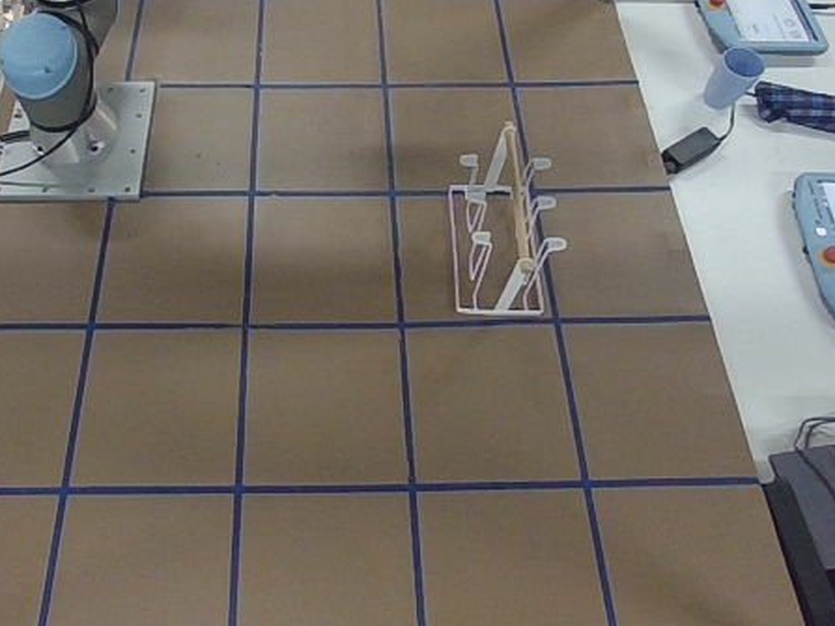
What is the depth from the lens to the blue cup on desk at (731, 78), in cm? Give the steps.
Physical size ≈ 12.8 cm
Edge pixels: (712, 107), (750, 50)
Apparent size = √((750 − 712)² + (107 − 50)²) = 69 px
Focal length ≈ 690 px
Distance = focal length × physical size / apparent size = 690 × 12.8 / 69 = 128.0 cm
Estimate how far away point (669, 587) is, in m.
0.88
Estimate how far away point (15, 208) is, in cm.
117.0
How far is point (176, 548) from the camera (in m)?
0.91
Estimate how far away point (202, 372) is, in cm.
102.8
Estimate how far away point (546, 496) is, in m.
0.94
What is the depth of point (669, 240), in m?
1.13
